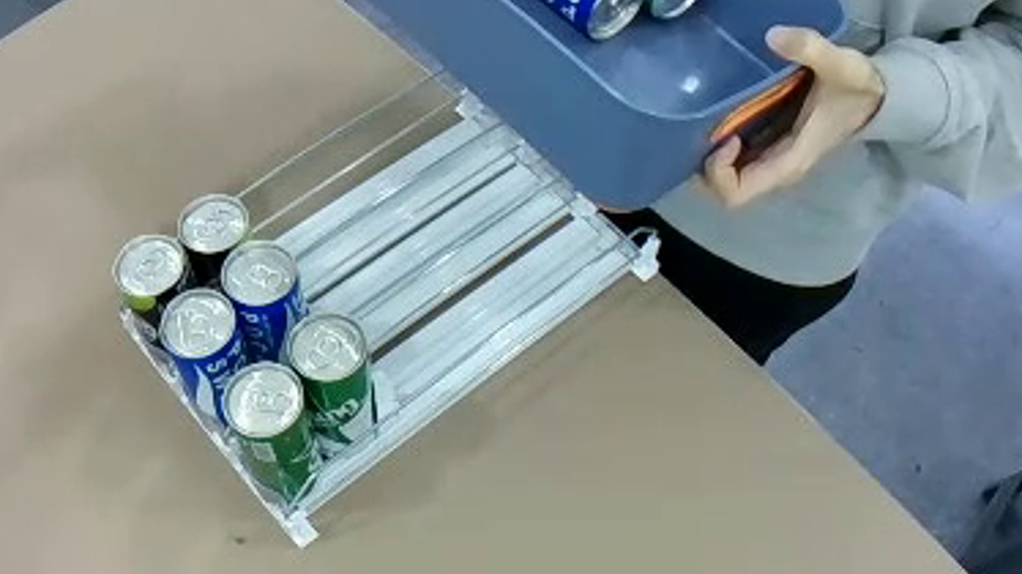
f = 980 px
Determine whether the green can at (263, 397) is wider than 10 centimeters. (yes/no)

No.

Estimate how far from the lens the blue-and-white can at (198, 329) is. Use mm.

About 622 millimeters.

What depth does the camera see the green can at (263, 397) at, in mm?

About 607 millimeters.

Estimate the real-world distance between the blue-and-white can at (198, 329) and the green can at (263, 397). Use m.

About 0.068 meters.

